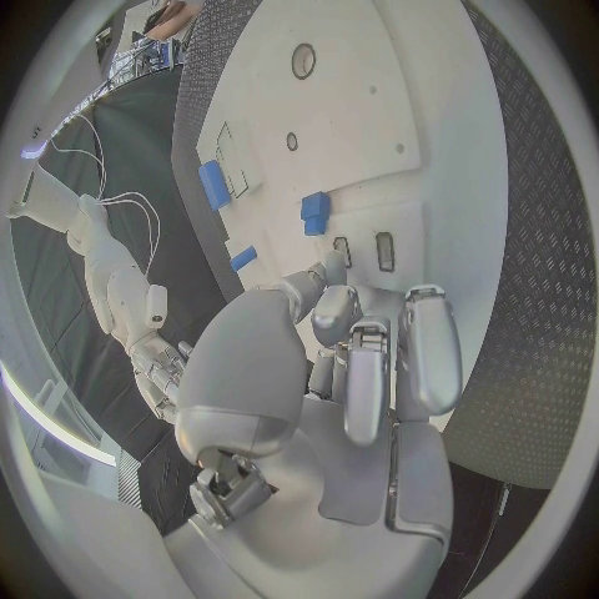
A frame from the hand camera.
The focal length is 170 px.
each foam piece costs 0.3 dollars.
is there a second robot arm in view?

yes, on the left side

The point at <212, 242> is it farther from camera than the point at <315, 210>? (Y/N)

Y

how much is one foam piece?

one foam piece costs 0.3 dollars.

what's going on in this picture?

a fisheye view from a robot's wrist shows its silver hand in front of a white surface with blue pieces and dark outlined shapes, with another robot arm off to the left.

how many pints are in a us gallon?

8 pints

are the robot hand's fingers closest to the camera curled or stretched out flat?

they're curled inward over the palm.

